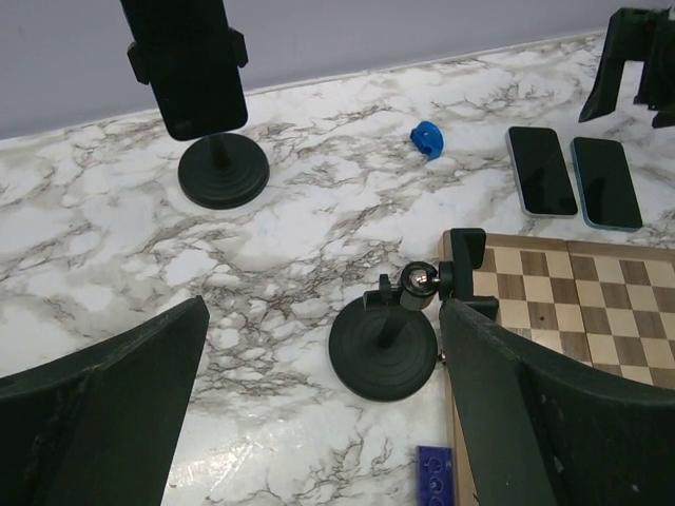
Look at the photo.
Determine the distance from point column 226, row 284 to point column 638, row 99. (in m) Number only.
0.479
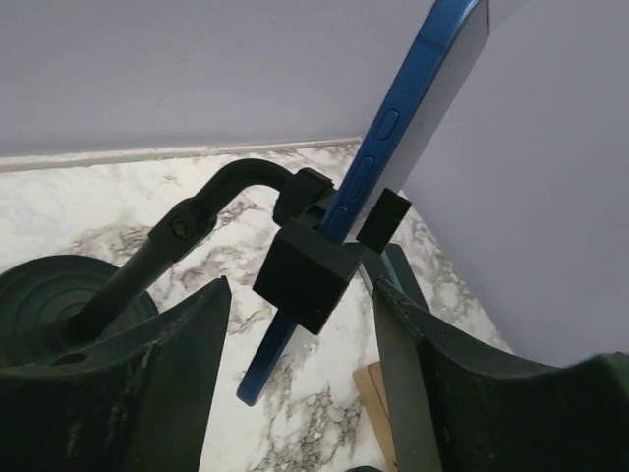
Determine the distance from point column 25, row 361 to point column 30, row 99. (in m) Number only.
0.167
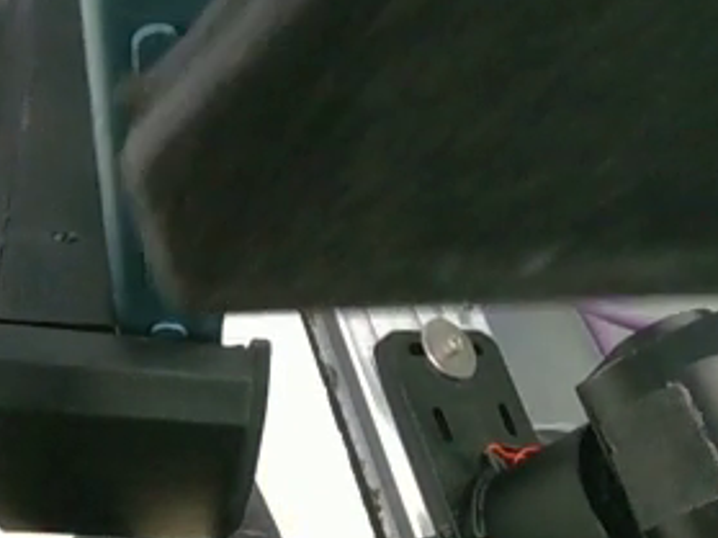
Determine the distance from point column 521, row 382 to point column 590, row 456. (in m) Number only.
0.127
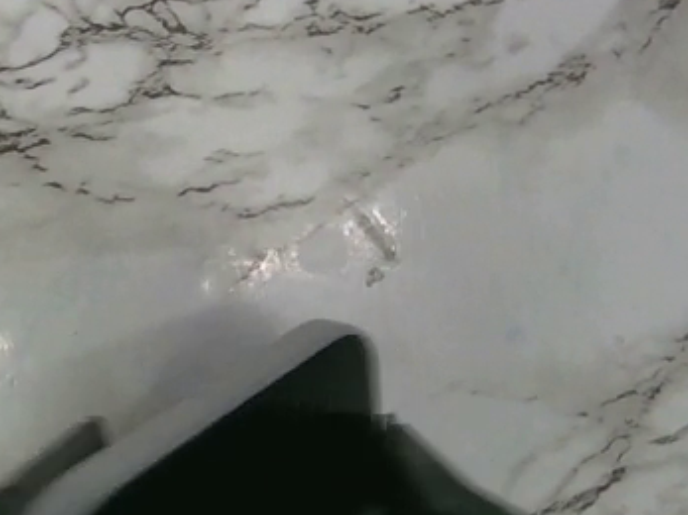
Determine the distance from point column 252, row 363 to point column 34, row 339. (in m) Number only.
0.048
